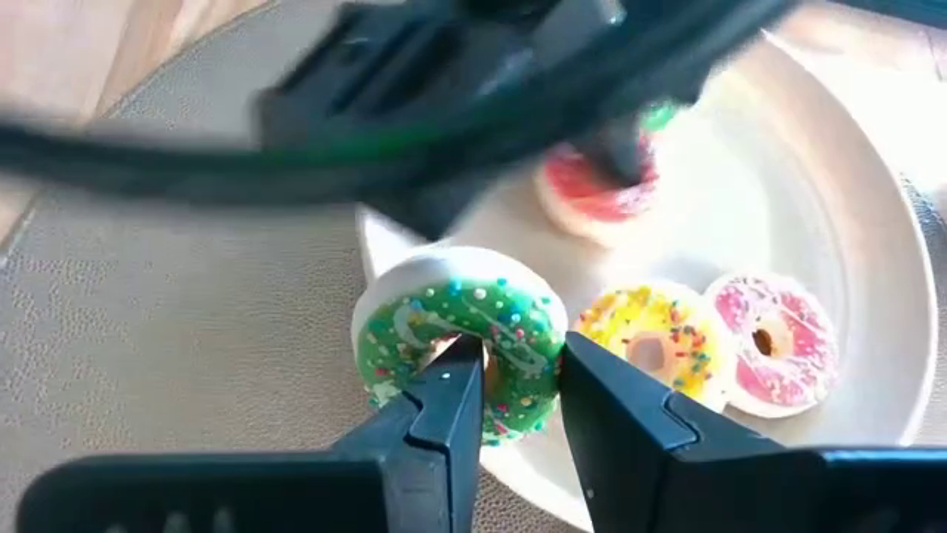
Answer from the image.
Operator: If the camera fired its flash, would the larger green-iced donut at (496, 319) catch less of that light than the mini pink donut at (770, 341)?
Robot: no
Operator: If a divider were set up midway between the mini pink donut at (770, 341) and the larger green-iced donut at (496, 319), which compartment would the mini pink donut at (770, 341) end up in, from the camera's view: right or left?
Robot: right
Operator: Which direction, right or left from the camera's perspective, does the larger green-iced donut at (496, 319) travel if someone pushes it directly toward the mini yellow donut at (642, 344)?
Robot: right
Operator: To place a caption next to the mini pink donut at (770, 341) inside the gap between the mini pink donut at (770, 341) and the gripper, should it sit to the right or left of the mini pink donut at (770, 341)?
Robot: left
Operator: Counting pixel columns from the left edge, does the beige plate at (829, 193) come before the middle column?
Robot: no
